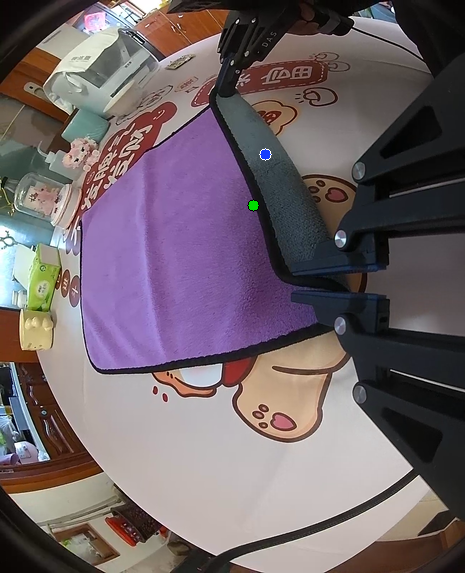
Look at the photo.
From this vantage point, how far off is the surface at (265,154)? 0.157 m
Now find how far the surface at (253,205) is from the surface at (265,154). 0.046 m
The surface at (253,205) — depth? 0.169 m
